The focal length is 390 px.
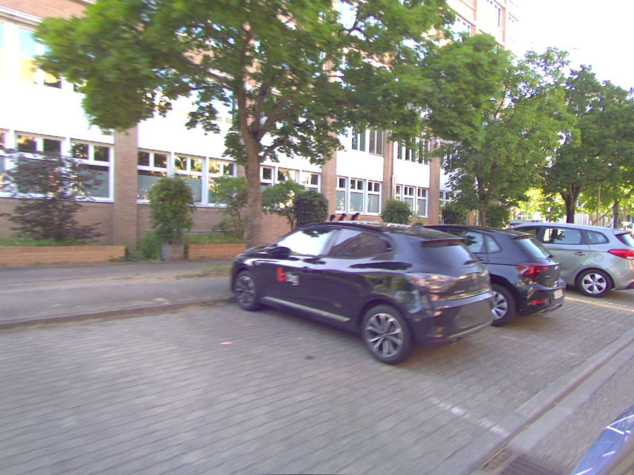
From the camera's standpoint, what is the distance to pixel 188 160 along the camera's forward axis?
17.2 meters

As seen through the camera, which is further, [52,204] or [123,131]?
[52,204]

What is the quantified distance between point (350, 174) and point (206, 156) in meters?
9.41

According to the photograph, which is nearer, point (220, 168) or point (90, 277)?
point (90, 277)

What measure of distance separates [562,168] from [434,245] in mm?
22363

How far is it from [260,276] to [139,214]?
11.8 m

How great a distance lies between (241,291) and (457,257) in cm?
333

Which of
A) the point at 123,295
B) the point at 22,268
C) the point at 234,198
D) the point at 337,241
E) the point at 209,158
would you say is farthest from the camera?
the point at 209,158

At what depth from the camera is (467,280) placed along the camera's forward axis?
162 inches

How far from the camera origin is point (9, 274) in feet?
26.1

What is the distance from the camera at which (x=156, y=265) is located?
33.7 feet

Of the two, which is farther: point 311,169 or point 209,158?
point 311,169

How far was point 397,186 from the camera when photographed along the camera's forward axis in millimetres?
25694

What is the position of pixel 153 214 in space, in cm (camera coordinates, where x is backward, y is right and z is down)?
(-1115, -471, -63)

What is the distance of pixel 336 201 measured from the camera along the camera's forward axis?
2249 cm

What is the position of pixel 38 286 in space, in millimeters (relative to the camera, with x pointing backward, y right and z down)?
(-6712, -4861, 821)

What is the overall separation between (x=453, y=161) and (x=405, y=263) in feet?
48.1

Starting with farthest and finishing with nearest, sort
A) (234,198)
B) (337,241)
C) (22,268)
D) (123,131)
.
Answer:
(234,198) > (22,268) > (123,131) > (337,241)

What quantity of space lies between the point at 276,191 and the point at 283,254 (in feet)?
36.0

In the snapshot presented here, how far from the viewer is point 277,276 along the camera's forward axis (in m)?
5.48

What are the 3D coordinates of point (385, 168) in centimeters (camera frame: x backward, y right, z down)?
(-2589, 447, -434)

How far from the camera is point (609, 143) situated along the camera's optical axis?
20914 mm

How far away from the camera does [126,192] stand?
1492cm
